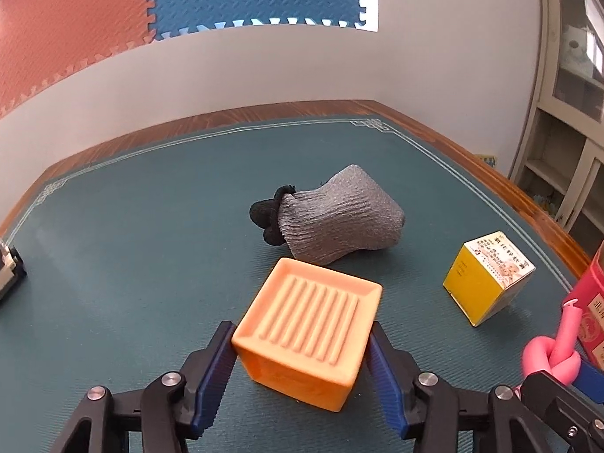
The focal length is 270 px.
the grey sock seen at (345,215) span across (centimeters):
5
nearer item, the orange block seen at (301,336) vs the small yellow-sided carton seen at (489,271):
orange block
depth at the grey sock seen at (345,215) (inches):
7
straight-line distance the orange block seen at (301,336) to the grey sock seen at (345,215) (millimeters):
99
